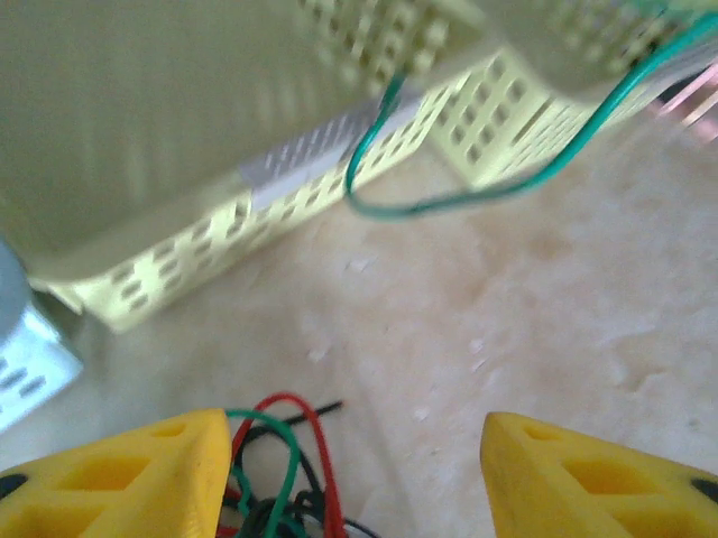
From where the camera sits, does the surface at <535, 56> lie nearer than the surface at <594, 324>? Return a boolean.
False
What depth would a depth sensor at the camera report for the surface at <617, 397> (centimetres)?
I'd estimate 22.9 cm.
Tell which is farther away: the surface at <311, 487> or the surface at <364, 212>.
Probably the surface at <364, 212>.
What distance separates the surface at <631, 176> from the camera (centimetres)?
30.6 cm.
How far off is the surface at <617, 397> from the surface at <681, 472> (centimetres)?
approx 18.9 cm
How far is the surface at <681, 472> from where the picture was taken (centimetres)?
Roughly 6.6 cm from the viewpoint.
